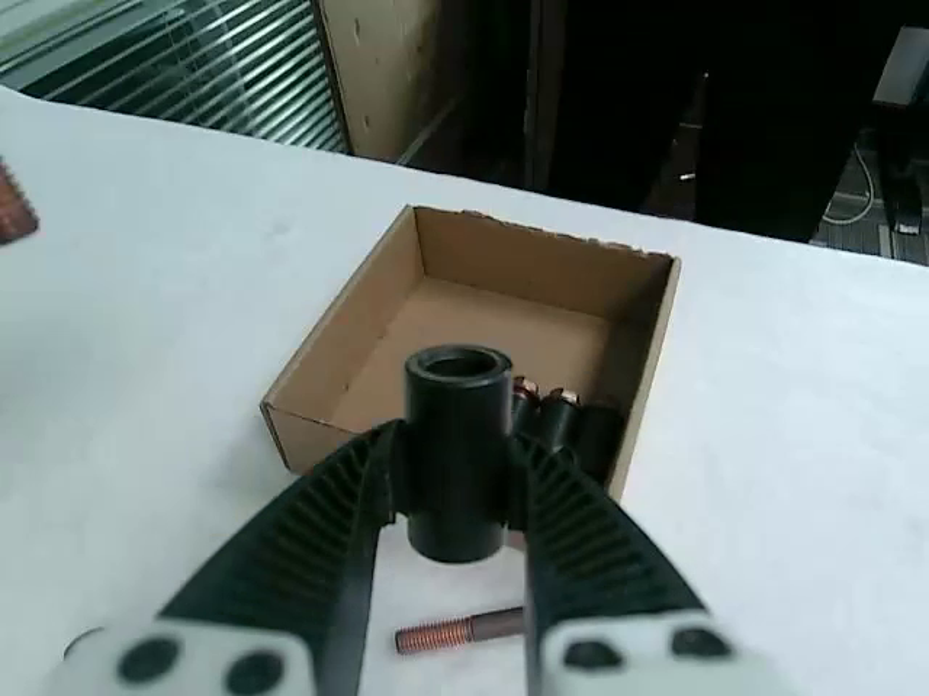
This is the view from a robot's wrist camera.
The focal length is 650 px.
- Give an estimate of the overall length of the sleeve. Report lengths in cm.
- 4.5 centimeters
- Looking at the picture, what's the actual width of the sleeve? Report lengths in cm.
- 2.0 centimeters
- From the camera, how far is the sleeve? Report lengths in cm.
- 12.3 centimeters
